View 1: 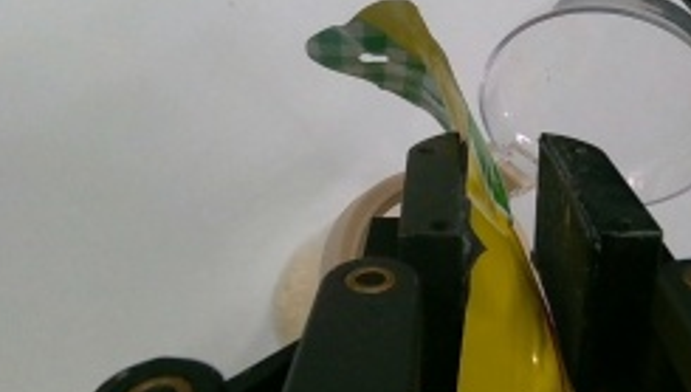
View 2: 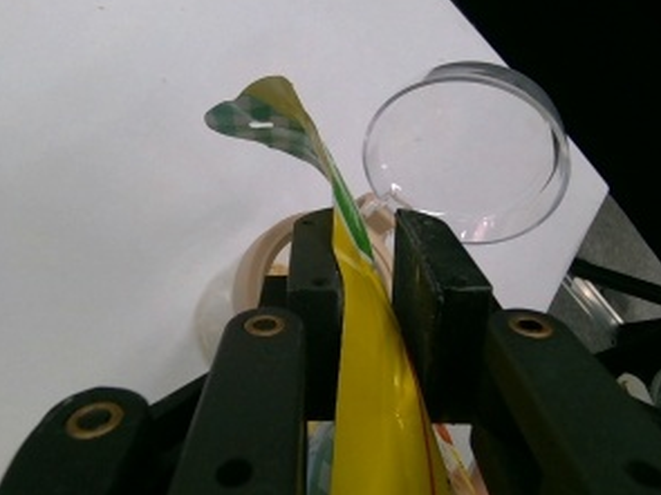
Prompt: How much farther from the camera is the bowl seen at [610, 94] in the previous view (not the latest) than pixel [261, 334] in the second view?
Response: 11.4 centimeters

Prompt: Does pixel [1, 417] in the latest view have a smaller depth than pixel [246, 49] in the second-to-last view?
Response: Yes

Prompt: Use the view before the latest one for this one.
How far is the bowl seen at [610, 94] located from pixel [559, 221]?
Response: Approx. 11.8 centimeters

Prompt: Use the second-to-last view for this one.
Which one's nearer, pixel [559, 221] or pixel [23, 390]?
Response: Pixel [559, 221]

